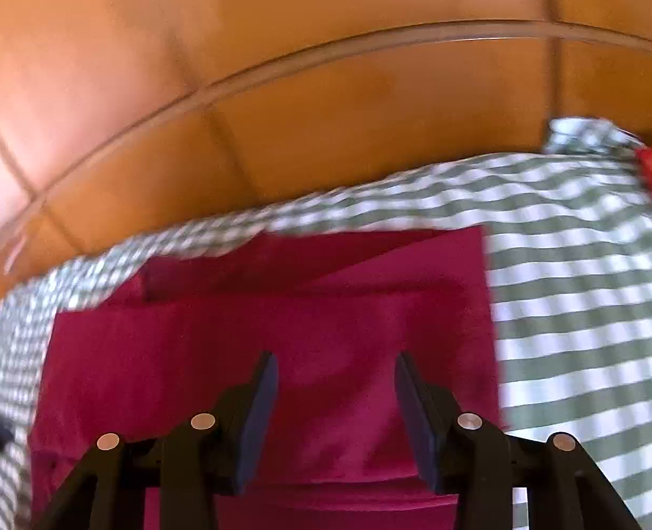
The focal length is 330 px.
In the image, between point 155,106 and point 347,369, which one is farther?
point 155,106

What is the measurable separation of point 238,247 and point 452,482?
25.7 cm

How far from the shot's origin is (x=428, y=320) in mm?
166

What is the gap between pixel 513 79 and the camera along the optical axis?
0.278 metres

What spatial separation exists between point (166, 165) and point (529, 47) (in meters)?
0.462

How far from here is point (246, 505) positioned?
13.7cm

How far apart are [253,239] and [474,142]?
0.888ft

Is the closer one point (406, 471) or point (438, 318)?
point (406, 471)

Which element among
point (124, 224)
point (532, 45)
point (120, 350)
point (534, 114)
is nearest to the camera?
point (120, 350)

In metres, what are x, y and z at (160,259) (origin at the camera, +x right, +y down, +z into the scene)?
(-0.164, -0.007, 0.295)

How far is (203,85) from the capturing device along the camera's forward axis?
1.025 ft

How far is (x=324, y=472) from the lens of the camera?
136 mm

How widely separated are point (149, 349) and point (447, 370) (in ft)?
0.632

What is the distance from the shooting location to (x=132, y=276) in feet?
0.911

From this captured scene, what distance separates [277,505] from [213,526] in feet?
0.384

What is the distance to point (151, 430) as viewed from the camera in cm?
16.6

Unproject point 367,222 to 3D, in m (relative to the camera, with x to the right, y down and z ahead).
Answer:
(0.035, -0.035, 0.269)

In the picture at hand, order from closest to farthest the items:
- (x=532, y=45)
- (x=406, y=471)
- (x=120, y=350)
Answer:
1. (x=406, y=471)
2. (x=120, y=350)
3. (x=532, y=45)

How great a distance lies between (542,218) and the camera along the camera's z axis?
22.1 centimetres

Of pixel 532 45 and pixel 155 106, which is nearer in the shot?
pixel 532 45

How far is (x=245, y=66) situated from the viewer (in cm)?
29.7

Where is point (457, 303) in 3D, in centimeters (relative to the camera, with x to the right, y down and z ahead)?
(7.2, 2.1, 16.9)

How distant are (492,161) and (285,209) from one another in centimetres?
21.2
